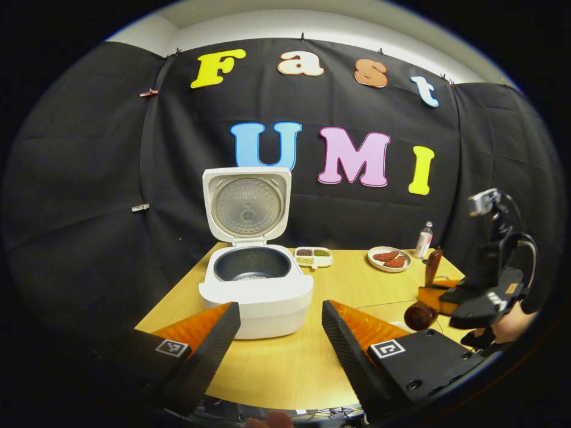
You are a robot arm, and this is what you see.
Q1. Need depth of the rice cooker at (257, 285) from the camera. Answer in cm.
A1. It's roughly 33.6 cm from the lens.

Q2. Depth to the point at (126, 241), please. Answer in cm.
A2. Estimated at 67.9 cm.

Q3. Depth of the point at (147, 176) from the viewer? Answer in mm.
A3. Its depth is about 771 mm.

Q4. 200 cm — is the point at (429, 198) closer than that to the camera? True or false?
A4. True.

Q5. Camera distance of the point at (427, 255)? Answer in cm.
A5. About 75.7 cm from the camera.

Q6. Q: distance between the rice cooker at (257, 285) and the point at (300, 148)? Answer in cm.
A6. Best guess: 72.3 cm.

